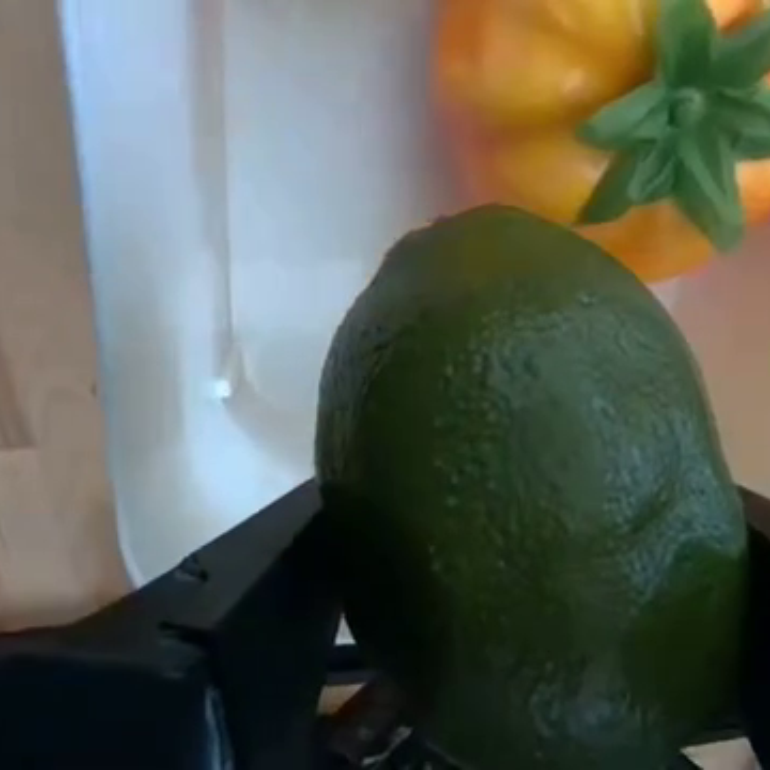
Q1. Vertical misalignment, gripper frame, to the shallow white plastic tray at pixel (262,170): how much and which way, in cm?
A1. up 4.6 centimeters

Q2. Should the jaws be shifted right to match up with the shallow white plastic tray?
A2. no

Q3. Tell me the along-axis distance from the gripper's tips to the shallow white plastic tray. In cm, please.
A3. 8.2 centimeters

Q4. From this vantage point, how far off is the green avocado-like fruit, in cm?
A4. 7.2 centimeters

